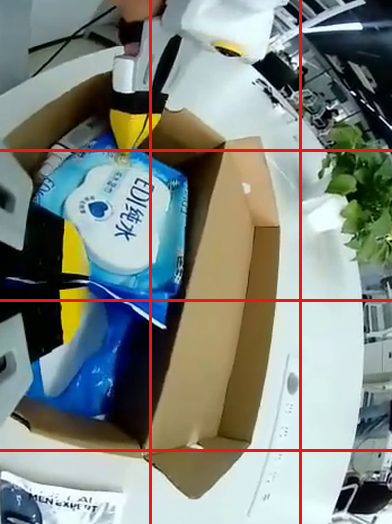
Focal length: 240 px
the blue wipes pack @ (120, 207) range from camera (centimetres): 15.8
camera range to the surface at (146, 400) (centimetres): 11.8
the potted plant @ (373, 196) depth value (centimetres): 41.5
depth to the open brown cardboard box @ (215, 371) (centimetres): 19.9
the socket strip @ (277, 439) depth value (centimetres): 28.2
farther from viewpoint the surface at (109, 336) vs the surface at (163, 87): surface at (163, 87)
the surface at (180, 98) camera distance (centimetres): 39.7
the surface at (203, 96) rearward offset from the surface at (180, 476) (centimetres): 37.3
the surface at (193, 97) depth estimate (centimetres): 42.9
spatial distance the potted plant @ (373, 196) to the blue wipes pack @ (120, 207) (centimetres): 53.6
